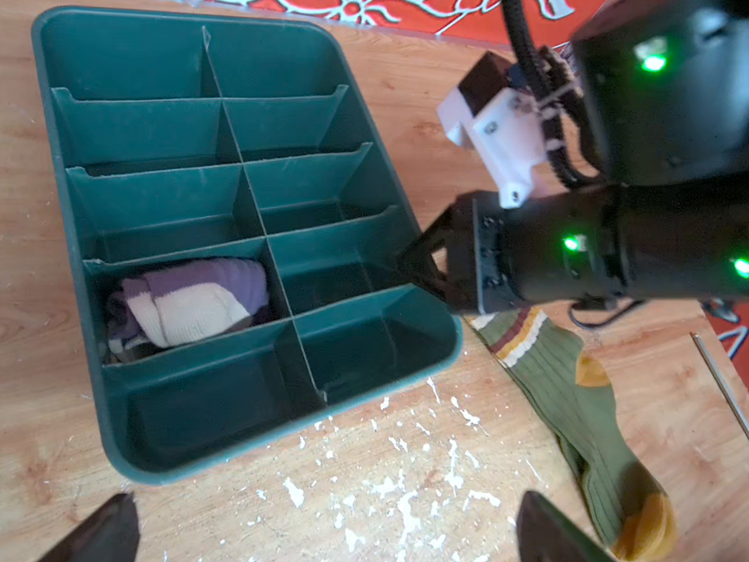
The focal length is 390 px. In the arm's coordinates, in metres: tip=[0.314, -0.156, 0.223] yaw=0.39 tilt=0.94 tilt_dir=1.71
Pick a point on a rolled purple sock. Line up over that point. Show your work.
Rolled purple sock: at (193, 305)
Where the gripper would land: (224, 496)
Offset right in the picture ~ -0.037 m
Offset up in the picture ~ 0.104 m
Picture right, in the arm's axes = (cos(yaw), sin(yaw)) = (cos(0.39), sin(0.39)) = (0.925, 0.380)
Picture up, in the arm's axes = (-sin(yaw), cos(yaw)) = (-0.380, 0.925)
Move = offset right * picture right + offset up * picture up = -0.037 * (0.925, 0.380) + 0.104 * (-0.380, 0.925) = (-0.074, 0.082) m
New position = tip + move = (0.314, -0.156) + (-0.074, 0.082) = (0.240, -0.074) m
Distance to move = sqrt((-0.074)**2 + 0.082**2) = 0.110 m
Lined up before the move (within 0.02 m)? 0.110 >= 0.02, so no
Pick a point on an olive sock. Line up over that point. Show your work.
Olive sock: at (582, 400)
Where the gripper would land: (224, 496)
Offset right in the picture ~ 0.346 m
Offset up in the picture ~ 0.077 m
Picture right, in the arm's axes = (cos(yaw), sin(yaw)) = (cos(0.39), sin(0.39)) = (0.925, 0.380)
Picture up, in the arm's axes = (-sin(yaw), cos(yaw)) = (-0.380, 0.925)
Move = offset right * picture right + offset up * picture up = 0.346 * (0.925, 0.380) + 0.077 * (-0.380, 0.925) = (0.291, 0.203) m
New position = tip + move = (0.314, -0.156) + (0.291, 0.203) = (0.605, 0.047) m
Distance to move = sqrt(0.291**2 + 0.203**2) = 0.355 m
Lined up before the move (within 0.02 m)? 0.355 >= 0.02, so no
